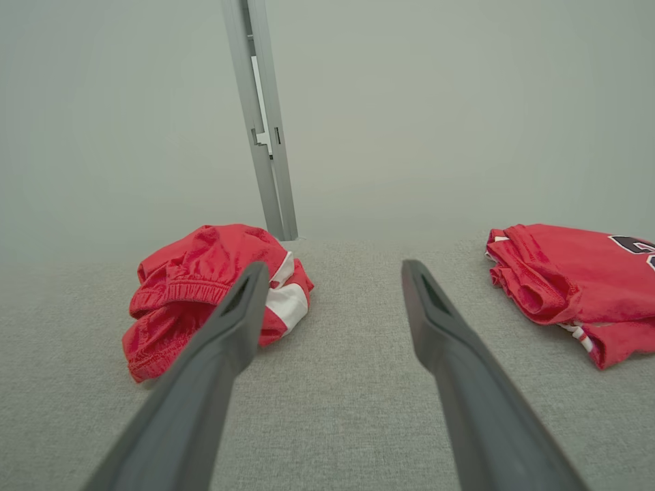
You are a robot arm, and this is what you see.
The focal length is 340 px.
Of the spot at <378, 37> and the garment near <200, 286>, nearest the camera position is the garment near <200, 286>.
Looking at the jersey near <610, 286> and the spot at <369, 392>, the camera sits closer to the spot at <369, 392>.
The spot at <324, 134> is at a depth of 72.1 cm.
